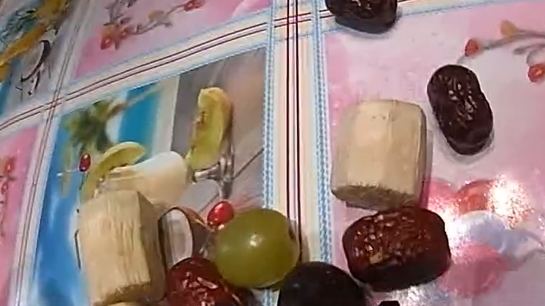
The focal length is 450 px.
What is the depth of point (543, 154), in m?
0.124
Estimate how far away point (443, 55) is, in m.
0.148
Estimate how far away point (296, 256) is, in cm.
13.3
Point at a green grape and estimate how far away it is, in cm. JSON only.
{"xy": [257, 250], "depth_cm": 12.8}
